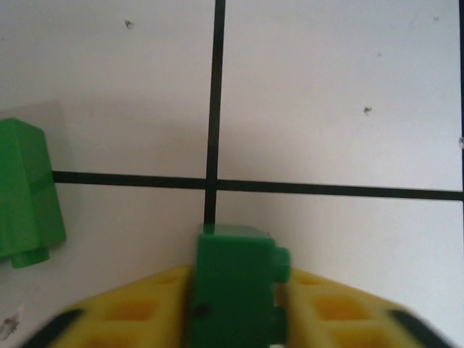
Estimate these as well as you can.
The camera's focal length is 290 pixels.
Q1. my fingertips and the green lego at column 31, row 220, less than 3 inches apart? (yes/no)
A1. yes

